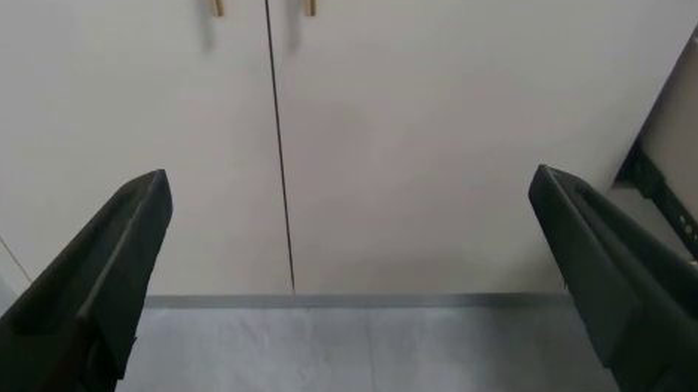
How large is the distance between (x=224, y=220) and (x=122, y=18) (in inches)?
11.22

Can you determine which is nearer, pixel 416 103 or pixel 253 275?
pixel 416 103

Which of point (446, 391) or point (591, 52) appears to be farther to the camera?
point (446, 391)

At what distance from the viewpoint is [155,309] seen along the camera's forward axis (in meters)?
0.867

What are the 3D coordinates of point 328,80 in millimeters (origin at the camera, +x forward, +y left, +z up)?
(498, 21, 119)

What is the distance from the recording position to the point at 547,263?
743 mm

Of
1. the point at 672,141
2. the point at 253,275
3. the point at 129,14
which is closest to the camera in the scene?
the point at 129,14

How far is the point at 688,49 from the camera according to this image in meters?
0.519

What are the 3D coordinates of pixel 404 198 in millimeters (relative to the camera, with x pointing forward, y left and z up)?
(626, -71, -3)

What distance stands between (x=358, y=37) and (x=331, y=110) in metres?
0.087

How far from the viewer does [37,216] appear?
1.978ft

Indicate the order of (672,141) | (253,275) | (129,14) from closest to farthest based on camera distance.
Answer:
(129,14)
(672,141)
(253,275)

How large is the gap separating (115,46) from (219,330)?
1.827 feet

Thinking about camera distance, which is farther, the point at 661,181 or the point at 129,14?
the point at 661,181

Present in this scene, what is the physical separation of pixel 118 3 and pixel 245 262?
394 millimetres

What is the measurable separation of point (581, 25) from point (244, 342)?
2.268ft

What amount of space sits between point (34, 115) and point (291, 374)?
54.8 centimetres

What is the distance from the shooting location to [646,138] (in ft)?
1.937

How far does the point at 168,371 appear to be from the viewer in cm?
78.7

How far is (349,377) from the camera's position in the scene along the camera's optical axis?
0.794 meters

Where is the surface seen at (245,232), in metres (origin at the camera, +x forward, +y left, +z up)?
(0.654, 0.143, -0.050)

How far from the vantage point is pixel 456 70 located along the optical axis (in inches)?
19.68

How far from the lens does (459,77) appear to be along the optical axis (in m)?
0.506
